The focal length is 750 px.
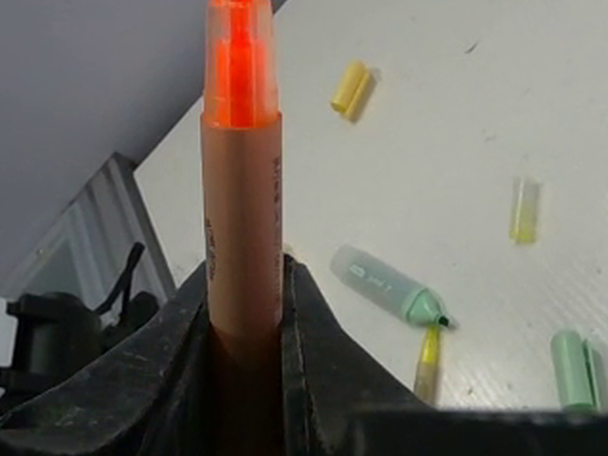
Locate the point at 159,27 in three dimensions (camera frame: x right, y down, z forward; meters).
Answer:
(-0.142, -0.195, 0.717)

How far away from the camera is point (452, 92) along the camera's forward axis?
1.739ft

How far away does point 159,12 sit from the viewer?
70.6 centimetres

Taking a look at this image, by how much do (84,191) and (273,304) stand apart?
73.3 cm

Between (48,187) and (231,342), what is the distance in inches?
28.59

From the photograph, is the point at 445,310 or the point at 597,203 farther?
the point at 445,310

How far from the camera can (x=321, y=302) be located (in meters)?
0.121

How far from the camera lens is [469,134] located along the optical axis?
507 mm

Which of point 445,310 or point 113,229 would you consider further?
point 113,229

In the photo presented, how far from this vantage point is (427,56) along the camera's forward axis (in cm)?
55.9

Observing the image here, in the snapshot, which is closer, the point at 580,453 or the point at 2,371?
the point at 580,453

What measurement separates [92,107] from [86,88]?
2.2cm

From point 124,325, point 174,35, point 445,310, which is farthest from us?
point 174,35

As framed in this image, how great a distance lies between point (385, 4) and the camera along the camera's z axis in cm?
61.0

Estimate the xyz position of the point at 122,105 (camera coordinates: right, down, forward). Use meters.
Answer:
(-0.186, -0.125, 0.755)

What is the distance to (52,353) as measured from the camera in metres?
0.499

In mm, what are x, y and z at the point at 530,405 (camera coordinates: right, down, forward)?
(124, 96, 419)

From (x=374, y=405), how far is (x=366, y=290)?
0.429m

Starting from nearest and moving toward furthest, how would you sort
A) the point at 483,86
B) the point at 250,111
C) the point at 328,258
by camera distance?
the point at 250,111 < the point at 483,86 < the point at 328,258

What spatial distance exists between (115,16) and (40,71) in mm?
88

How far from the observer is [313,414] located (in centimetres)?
7.8

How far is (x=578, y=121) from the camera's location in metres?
0.459
